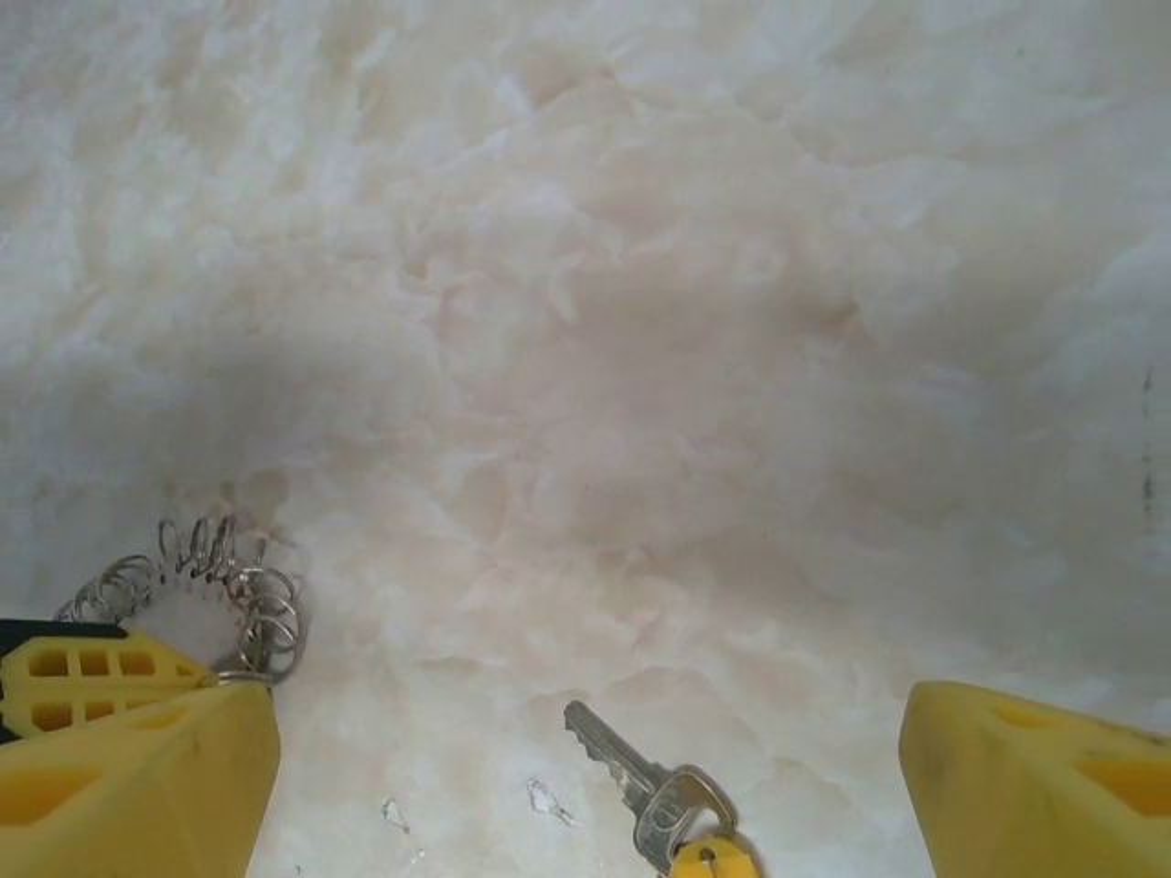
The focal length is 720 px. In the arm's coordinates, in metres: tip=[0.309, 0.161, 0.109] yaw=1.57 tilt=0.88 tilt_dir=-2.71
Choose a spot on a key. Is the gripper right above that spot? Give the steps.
Key: at (632, 778)
Spot straight below the gripper: (768, 703)
Error right in the picture ≈ -0.037 m
Error up in the picture ≈ -0.019 m
Picture right, in the arm's axes = (cos(yaw), sin(yaw)) = (cos(1.57), sin(1.57)) = (0.001, 1.000)
Picture up, in the arm's axes = (-sin(yaw), cos(yaw)) = (-1.000, 0.001)
Move = error right × picture right + error up × picture up = -0.037 × (0.001, 1.000) + (-0.019) × (-1.000, 0.001) = (0.019, -0.037) m
Target = tip + move = (0.309, 0.161) + (0.019, -0.037) = (0.328, 0.124) m
Length of the move = √(0.019² + (-0.037)²) = 0.042 m
Lined up (within 0.02 m)? 0.042 ≥ 0.02, so no
